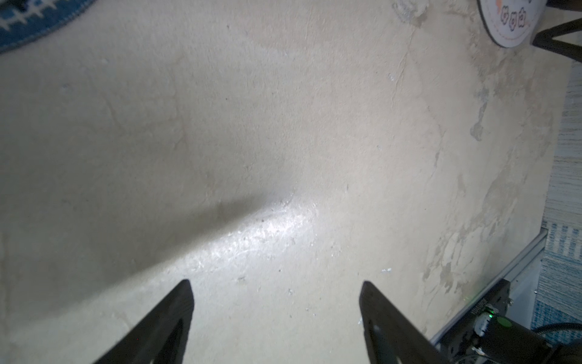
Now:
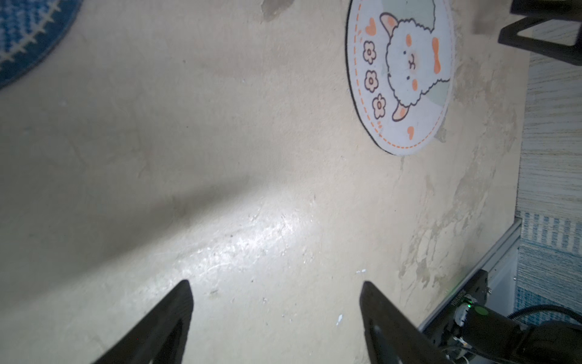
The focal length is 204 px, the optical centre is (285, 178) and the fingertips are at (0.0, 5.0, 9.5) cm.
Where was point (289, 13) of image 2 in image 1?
out of view
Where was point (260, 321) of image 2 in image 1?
[284, 313]
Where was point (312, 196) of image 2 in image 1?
[344, 186]
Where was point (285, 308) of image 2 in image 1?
[310, 302]
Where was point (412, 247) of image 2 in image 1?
[438, 250]
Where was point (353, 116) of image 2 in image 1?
[392, 104]
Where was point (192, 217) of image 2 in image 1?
[225, 196]
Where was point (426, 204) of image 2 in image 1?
[456, 205]
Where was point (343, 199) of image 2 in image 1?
[375, 192]
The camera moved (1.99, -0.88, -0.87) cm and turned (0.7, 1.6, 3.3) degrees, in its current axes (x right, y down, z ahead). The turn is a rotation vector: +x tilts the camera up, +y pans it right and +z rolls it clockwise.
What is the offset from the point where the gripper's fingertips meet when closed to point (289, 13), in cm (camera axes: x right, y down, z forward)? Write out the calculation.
Match in image 1: out of view, so can't triangulate
Depth ≈ 13.8 cm
Right of the camera ≈ 0.3 cm
Down from the camera ≈ -10.5 cm
Offset = (right, down, depth) − fingertips = (0.3, -10.5, 13.8) − (0.0, 5.0, 9.5) = (0.3, -15.5, 4.3) cm
Would the fingertips close on that exact spot? no
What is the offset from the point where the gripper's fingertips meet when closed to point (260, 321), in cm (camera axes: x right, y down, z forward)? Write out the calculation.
Match in image 1: (284, 313)
Lens distortion: small
Corrected for the turn = (284, 313) rotated by (-0.7, -1.6, -3.3) degrees = (286, 317)
Parallax in x = 286 − 260 = 26 px
Pixels from centre = 286 − 285 = 1 px
Depth = (focal length × move right − pixels from centre × move ahead) / parallax = (204 × 1.99 − 1 × (-0.87)) / 26 = (405.96 − (-0.87)) / 26 = 406.83 / 26 = 15.6 cm
Right of the camera ≈ -1.9 cm
Down from the camera ≈ 10.3 cm
Offset = (right, down, depth) − fingertips = (-1.9, 10.3, 15.6) − (0.0, 5.0, 9.5) = (-1.9, 5.3, 6.1) cm
Would the fingertips close on that exact spot? no
